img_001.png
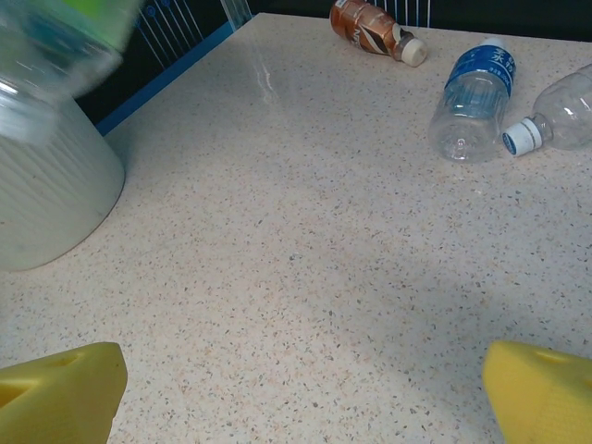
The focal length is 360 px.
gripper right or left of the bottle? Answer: Left.
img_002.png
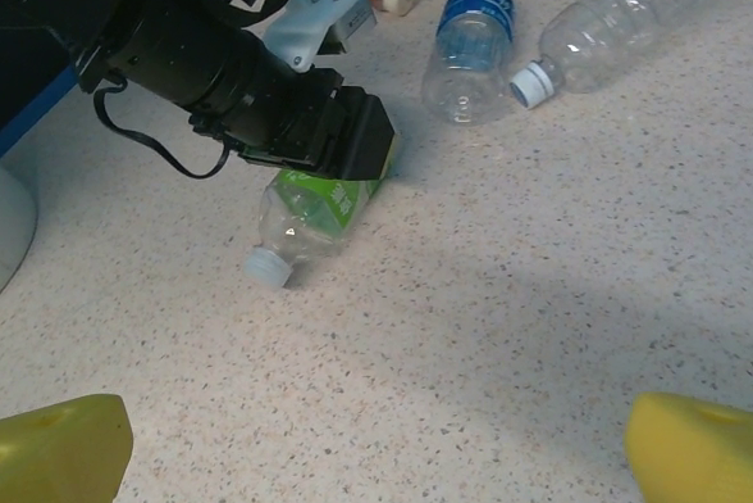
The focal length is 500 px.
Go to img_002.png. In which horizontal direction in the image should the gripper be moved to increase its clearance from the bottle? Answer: Left.
